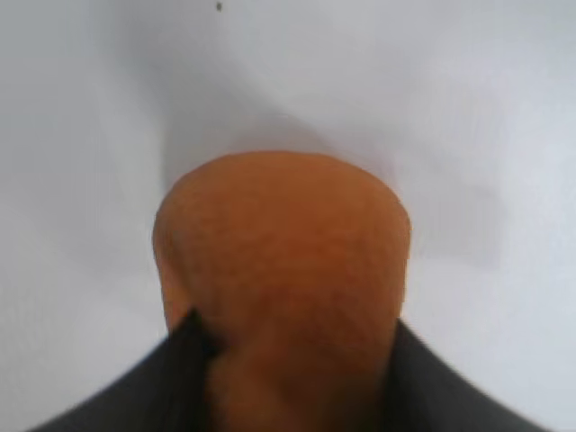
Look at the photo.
- camera range to the surface at (353, 352) (cm): 9.6
- distance between the surface at (467, 175) and the surface at (354, 336) (cm): 6.2
- line length the surface at (76, 321) to the surface at (353, 352) (cm): 12.5
- depth reading for the surface at (440, 80) (cm): 12.2
- the surface at (487, 49) depth value (cm): 11.7
